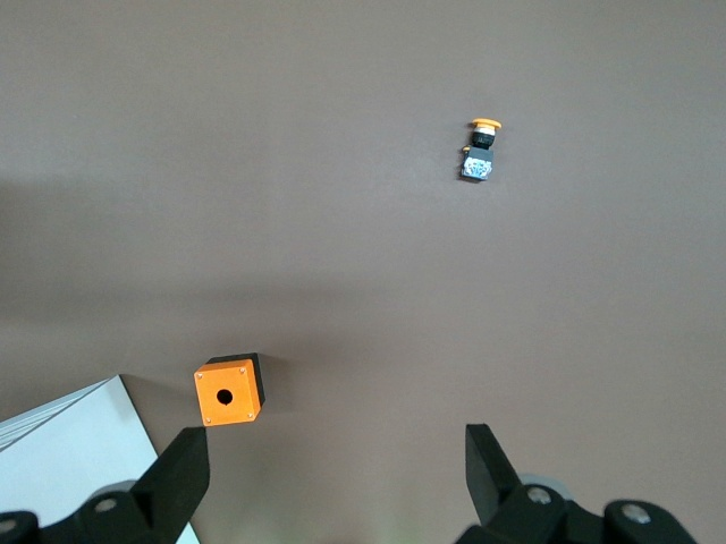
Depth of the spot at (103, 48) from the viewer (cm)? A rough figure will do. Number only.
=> 59
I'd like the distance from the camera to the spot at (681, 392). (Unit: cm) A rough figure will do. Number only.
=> 65
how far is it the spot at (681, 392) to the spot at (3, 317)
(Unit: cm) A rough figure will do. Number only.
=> 101
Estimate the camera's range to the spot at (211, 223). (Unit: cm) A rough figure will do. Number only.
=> 62
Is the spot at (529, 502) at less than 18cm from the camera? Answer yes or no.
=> Yes.
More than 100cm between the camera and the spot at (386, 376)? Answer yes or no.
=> No.
